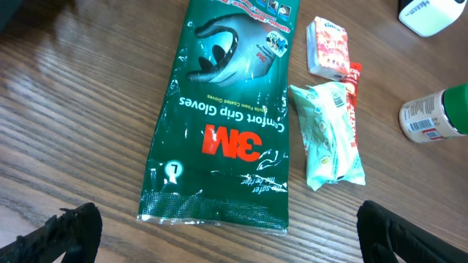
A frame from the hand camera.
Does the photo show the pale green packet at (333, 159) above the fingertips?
Yes.
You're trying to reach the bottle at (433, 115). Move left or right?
Right.
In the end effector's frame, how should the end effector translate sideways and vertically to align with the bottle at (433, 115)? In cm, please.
27.1 centimeters right; 4.8 centimeters down.
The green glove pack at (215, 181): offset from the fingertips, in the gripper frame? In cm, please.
1.7 centimeters left; 6.3 centimeters down; 10.3 centimeters forward.
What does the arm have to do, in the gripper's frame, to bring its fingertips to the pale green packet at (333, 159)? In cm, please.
10.3 centimeters right; 6.1 centimeters down; 13.6 centimeters forward.
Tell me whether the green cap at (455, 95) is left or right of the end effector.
Right.
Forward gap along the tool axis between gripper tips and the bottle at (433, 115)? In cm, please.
22.6 centimeters.
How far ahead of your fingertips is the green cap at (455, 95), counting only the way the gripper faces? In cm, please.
21.7 centimeters.
